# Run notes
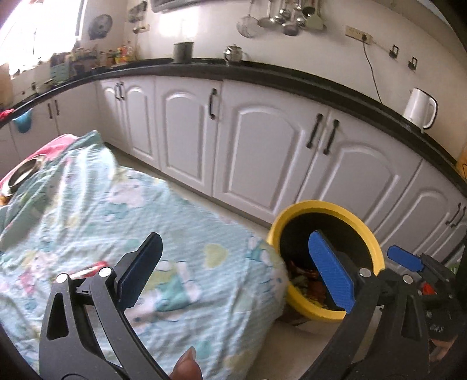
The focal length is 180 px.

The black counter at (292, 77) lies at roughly 474 mm from the camera.
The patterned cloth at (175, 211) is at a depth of 258 mm.
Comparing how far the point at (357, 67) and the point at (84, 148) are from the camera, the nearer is the point at (84, 148).
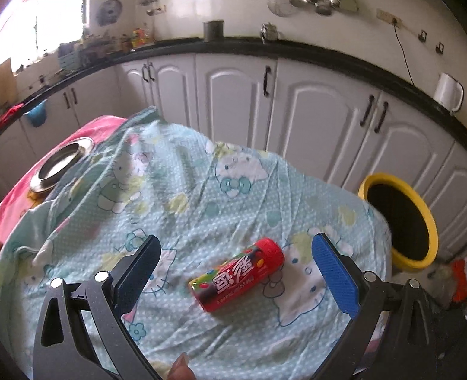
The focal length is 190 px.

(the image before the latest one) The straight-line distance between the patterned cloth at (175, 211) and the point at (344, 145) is 543 mm.
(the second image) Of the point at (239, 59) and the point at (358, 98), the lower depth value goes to the point at (358, 98).
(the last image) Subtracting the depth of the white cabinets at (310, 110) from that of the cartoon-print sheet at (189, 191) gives -371 mm.
